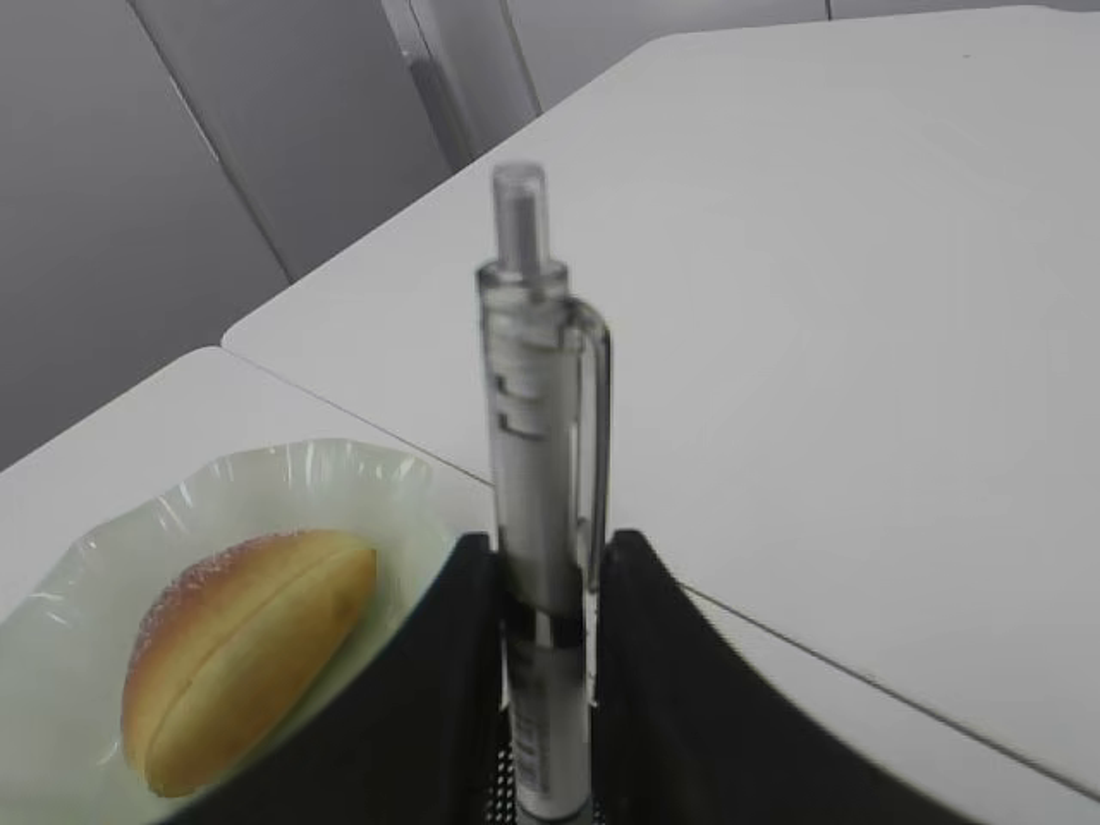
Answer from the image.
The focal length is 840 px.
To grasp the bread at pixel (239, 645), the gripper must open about 70 millimeters.
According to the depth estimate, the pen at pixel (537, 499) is 102 millimeters from the camera.
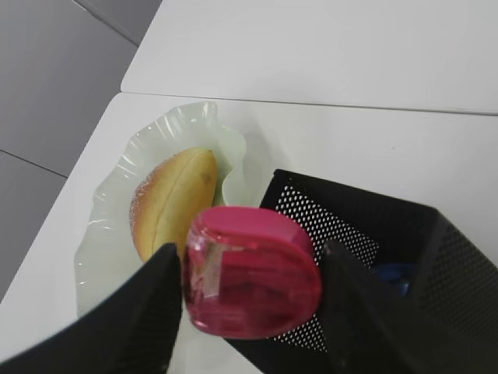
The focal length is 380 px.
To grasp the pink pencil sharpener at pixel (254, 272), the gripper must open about 39 millimeters.
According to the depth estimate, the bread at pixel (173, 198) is 326 millimeters from the camera.
